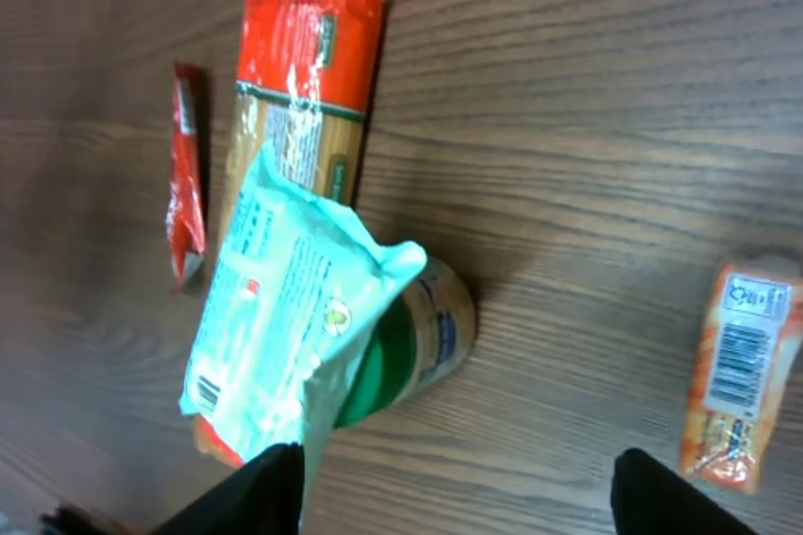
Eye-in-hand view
| the teal packet at pixel x=283, y=302 L-R distance from jaws | 2.4 inches to the left |
| hand lateral shift for the long orange package at pixel x=302, y=88 | 3.2 inches to the left |
| claw tip to the small orange box at pixel x=745, y=378 distance | 4.4 inches |
| gap fingertips the red stick at pixel x=188, y=167 | 12.4 inches |
| the long orange package at pixel x=302, y=88 forward separation from the jaw tips along the gripper's pointing direction | 7.9 inches |
| remaining stroke from the fingertips to the teal packet at pixel x=283, y=302 | 3.4 inches |
